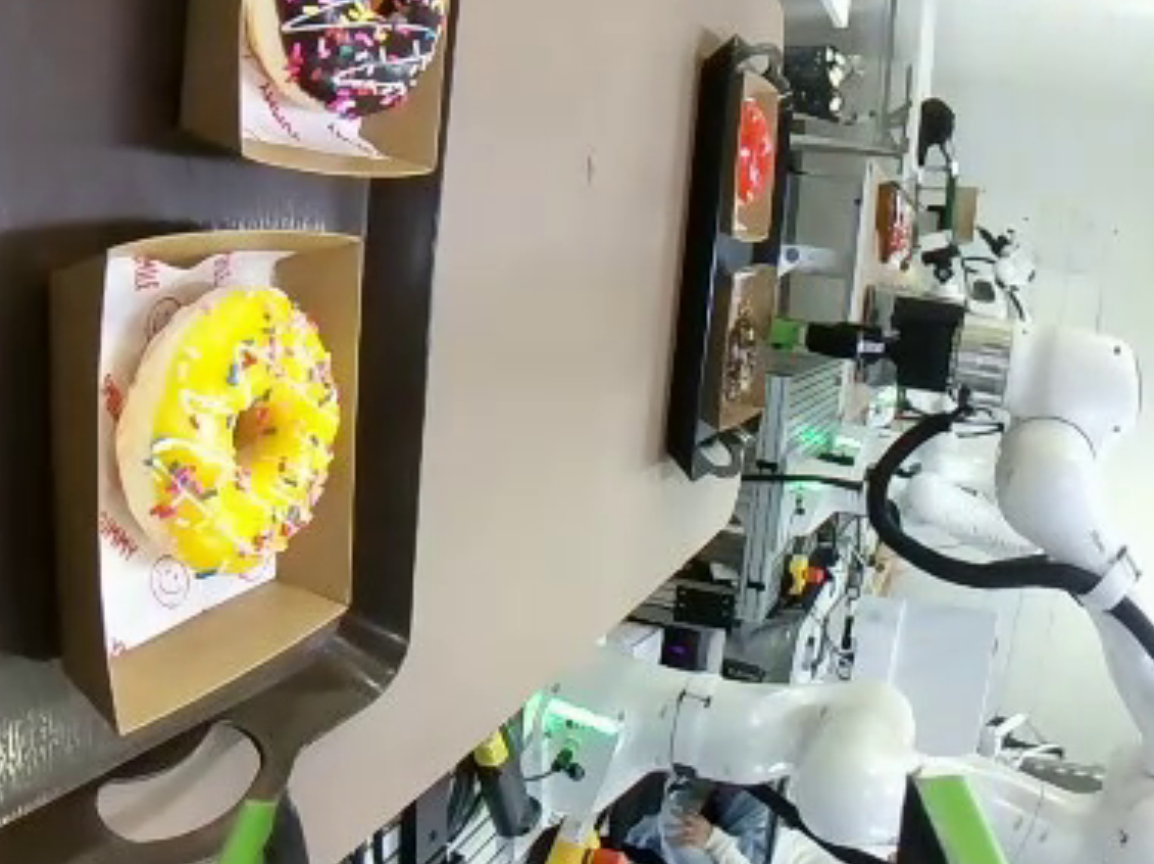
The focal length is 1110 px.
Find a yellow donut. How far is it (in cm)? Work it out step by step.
Position in the image: (231, 421)
Opposite edges: (228, 292), (228, 571)
Span in pixels = 571 - 292 = 279 px
True span ≈ 8.8 cm
Distance = focal length * true span / span in pixels = 1110 * 8.8 / 279 = 35.0 cm
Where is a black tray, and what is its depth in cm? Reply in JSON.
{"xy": [4, 145], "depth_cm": 27.1}
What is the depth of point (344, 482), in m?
0.419
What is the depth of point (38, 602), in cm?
31.0
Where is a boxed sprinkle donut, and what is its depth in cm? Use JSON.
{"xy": [319, 10], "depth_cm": 33.7}
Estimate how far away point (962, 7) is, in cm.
442.1
